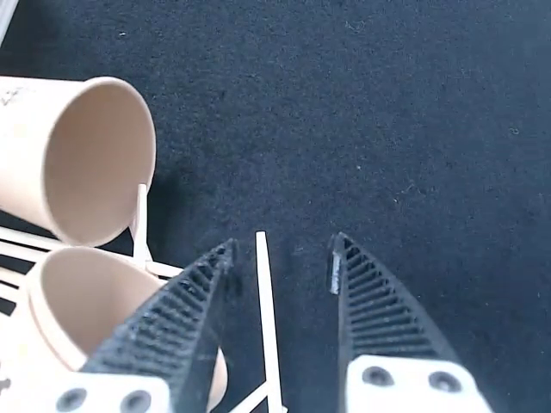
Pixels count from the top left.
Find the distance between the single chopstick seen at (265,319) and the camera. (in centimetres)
18.9 cm
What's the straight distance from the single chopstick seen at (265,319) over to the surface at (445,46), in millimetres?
206 mm
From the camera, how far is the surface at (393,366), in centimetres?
8.1 cm
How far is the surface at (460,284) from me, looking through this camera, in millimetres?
202 mm
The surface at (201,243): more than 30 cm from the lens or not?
No
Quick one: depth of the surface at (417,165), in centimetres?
22.4 cm
